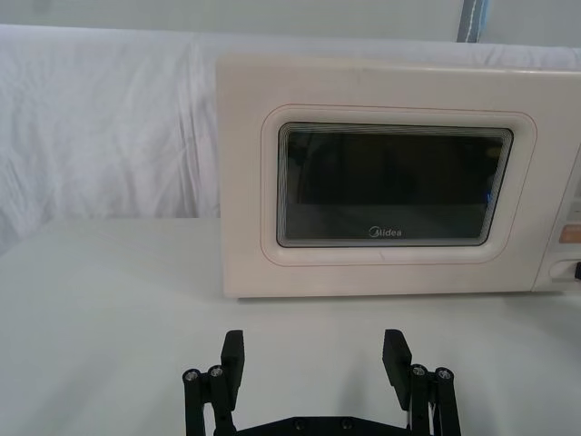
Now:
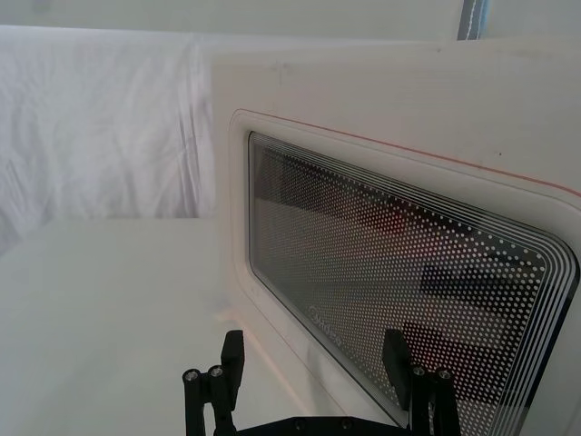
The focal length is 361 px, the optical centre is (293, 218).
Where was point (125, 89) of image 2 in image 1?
[125, 88]
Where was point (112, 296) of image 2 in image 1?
[112, 296]
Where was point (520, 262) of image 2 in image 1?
moved
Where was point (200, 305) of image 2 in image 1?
[201, 305]
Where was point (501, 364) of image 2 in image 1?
moved
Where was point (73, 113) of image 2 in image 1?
[72, 113]
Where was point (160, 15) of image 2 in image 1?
[160, 15]
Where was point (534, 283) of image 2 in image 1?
moved
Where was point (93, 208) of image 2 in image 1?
[93, 208]
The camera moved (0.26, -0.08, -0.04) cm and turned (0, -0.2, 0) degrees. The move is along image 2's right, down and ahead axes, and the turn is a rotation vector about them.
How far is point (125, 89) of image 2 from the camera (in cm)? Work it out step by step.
Match in image 1: (125, 88)
Lens distortion: small
With the camera's turn undone = (125, 88) rotated by (0, 0.2, 0) degrees = (127, 88)
Disparity in x = 127 - 125 = 2 px, too small to triangulate
Depth by eye: about 61.5 cm
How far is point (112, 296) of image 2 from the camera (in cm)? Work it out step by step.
Match in image 1: (112, 296)
Lens distortion: small
With the camera's turn undone = (112, 296) rotated by (0, 0.2, 0) degrees = (114, 296)
Disparity in x = 114 - 112 = 2 px, too small to triangulate
Depth by eye: about 41.0 cm
